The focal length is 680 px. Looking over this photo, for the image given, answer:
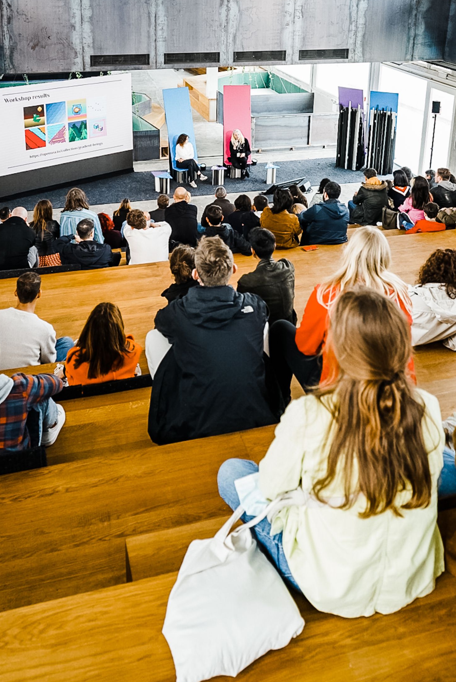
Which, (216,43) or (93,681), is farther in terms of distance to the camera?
(216,43)

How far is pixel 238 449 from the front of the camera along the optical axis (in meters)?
3.27

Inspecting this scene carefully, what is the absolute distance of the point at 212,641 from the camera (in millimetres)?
1972

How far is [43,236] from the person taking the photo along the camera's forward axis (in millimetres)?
7714

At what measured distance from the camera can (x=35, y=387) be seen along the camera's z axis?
3178mm

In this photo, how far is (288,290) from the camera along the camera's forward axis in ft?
14.1

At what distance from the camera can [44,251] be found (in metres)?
7.72

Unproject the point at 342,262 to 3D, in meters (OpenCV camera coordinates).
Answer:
(0.54, -0.37, 3.21)

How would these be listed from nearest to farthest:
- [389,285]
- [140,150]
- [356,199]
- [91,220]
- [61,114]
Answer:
[389,285] < [91,220] < [356,199] < [61,114] < [140,150]

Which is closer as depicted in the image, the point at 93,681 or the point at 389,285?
the point at 93,681

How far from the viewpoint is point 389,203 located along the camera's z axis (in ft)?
29.9

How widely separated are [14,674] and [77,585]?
0.62m

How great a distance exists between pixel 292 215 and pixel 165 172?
239 inches

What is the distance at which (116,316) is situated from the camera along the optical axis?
391 centimetres

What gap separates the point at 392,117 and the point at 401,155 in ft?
6.91

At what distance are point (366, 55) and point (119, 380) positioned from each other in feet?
30.9

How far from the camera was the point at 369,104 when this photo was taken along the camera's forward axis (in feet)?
45.0

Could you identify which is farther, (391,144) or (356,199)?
(391,144)

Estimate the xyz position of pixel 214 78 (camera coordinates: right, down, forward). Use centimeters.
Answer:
(-37, -703, 1823)

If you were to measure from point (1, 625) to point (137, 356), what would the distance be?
216 cm

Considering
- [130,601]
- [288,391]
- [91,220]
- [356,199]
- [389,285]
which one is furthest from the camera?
[356,199]

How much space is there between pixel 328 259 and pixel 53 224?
3215 mm

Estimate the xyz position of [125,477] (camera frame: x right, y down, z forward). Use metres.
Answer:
(-0.48, 0.63, 3.19)
